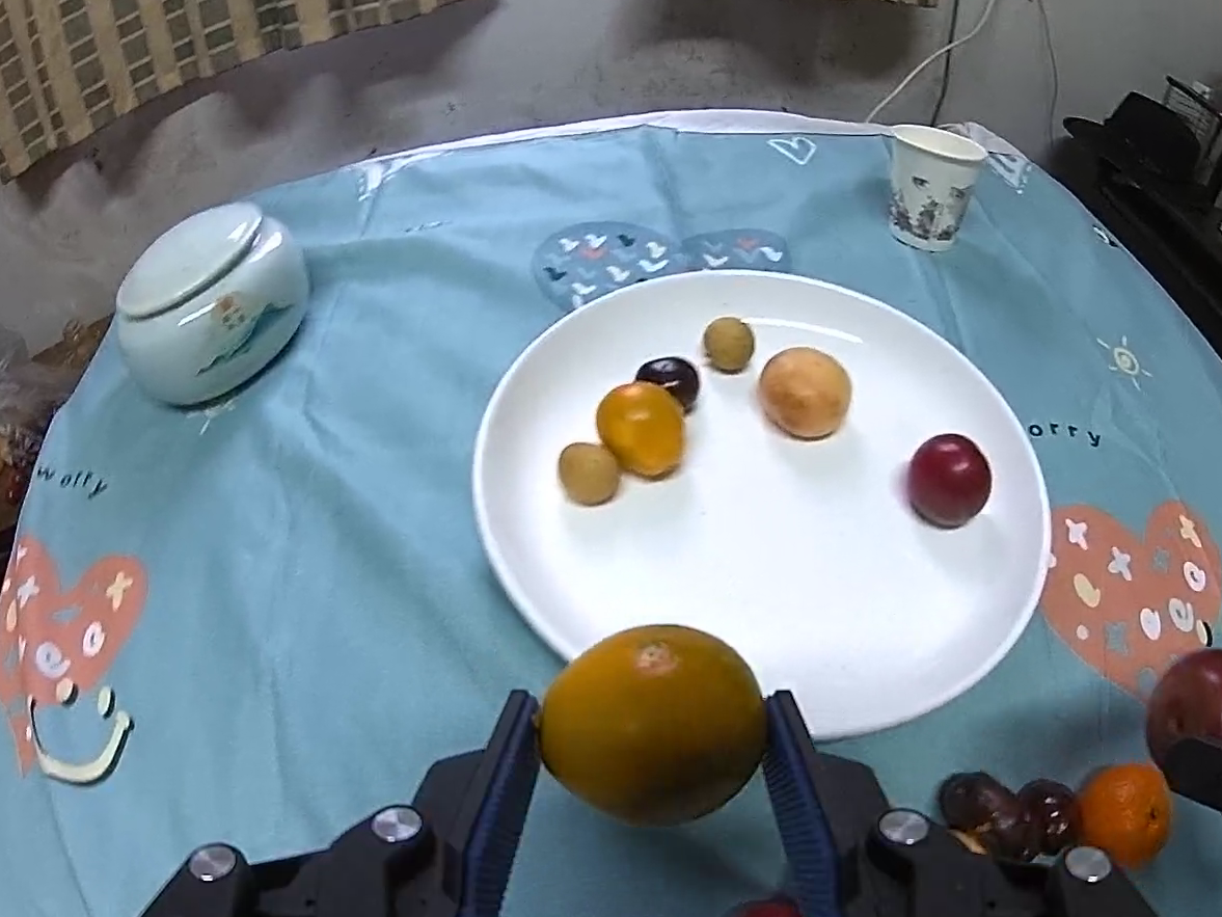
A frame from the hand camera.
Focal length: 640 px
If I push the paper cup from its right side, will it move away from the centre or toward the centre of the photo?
Toward the centre.
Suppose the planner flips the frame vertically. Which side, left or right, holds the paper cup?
Right.
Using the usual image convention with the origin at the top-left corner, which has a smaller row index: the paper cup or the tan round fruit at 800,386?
The paper cup.
